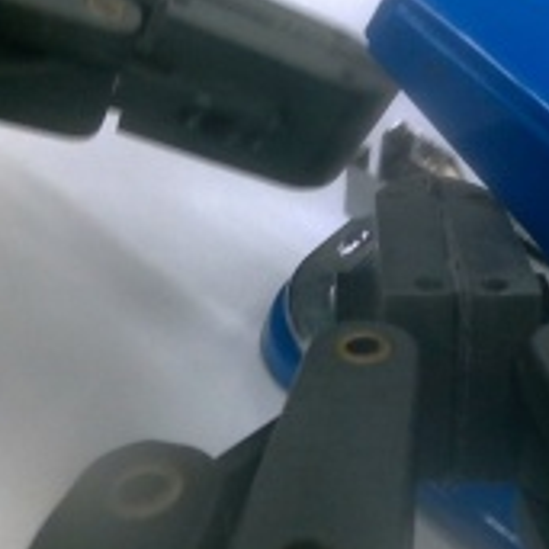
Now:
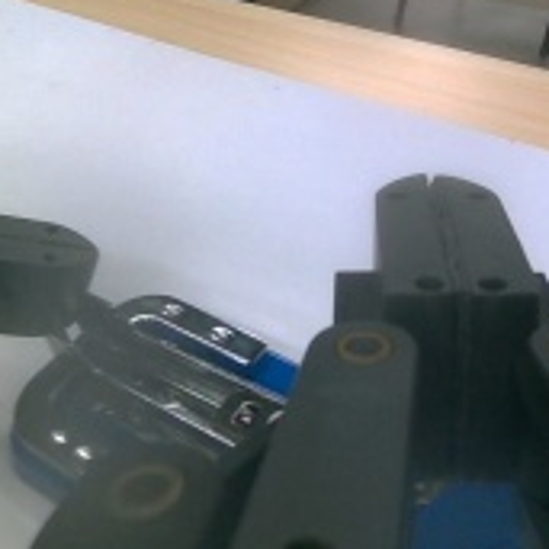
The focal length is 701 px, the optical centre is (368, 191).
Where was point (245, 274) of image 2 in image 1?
hidden
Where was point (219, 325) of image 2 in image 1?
hidden
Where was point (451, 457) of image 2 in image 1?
on the gripper
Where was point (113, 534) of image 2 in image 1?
on the gripper
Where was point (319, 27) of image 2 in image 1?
out of view
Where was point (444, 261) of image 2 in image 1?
on the gripper
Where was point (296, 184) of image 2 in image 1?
out of view
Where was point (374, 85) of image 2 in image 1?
out of view
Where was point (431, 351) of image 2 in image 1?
on the gripper
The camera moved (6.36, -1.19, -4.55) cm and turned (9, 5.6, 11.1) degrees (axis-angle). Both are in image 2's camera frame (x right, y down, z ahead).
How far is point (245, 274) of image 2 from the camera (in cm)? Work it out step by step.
In image 1: hidden, so can't triangulate
Depth ≈ 22.6 cm
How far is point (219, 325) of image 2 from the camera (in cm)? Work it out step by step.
In image 1: hidden, so can't triangulate
Depth ≈ 18.6 cm
